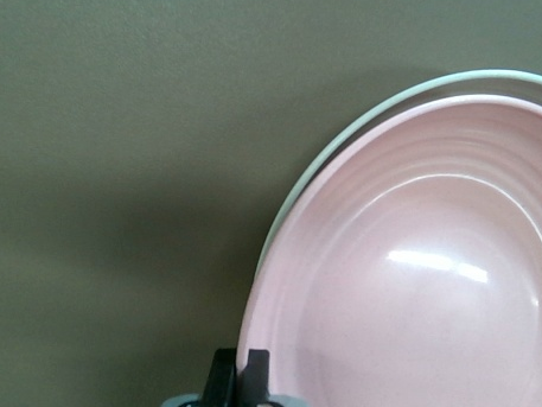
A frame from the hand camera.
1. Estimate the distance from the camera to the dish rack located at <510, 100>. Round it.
I'd need a view that shows the dish rack, and this one doesn't.
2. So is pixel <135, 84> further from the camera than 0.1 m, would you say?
Yes
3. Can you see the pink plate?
Yes
